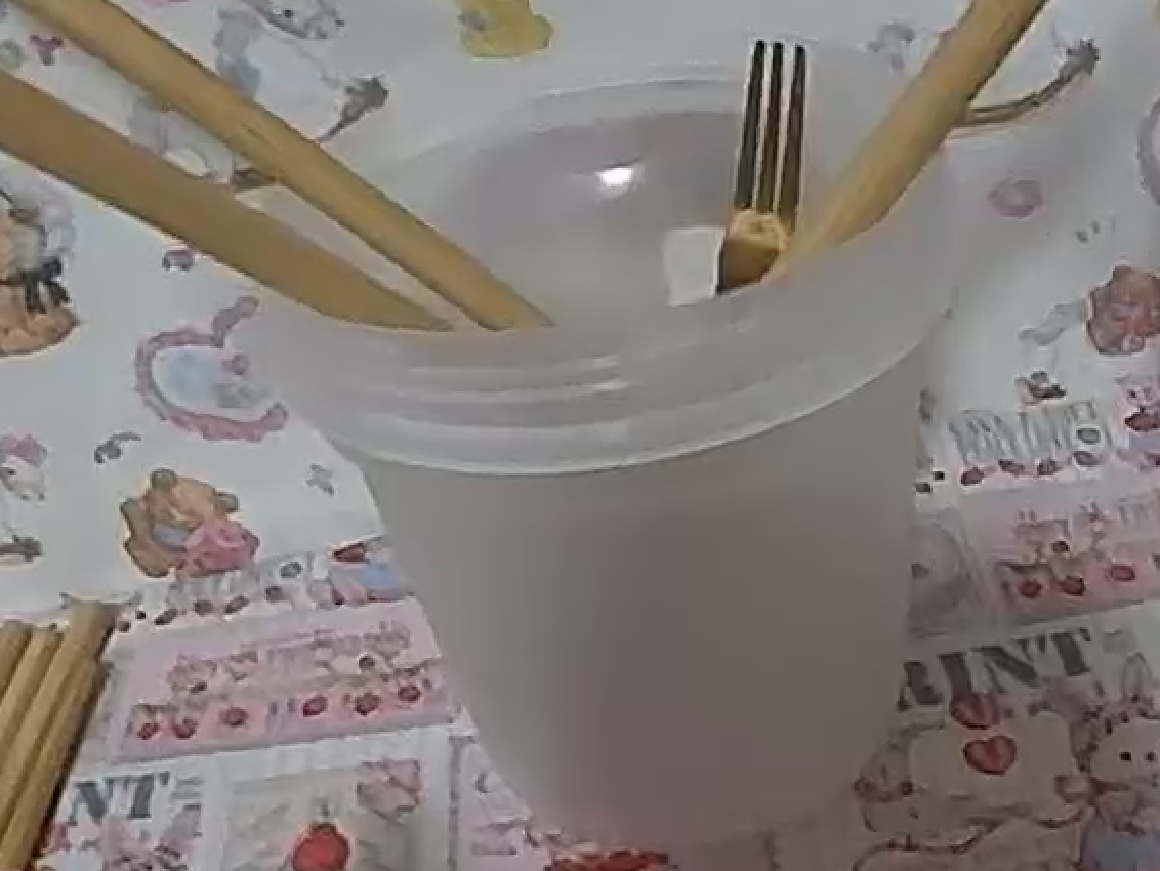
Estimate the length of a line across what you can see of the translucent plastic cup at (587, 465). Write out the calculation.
Real span ≈ 12.4 cm
Edges: (541, 817), (638, 82)
Span in pixels = √((638 − 541)² + (817 − 82)²) = 741 px
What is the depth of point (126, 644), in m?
0.263
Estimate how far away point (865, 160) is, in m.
0.142
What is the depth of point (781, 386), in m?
0.132
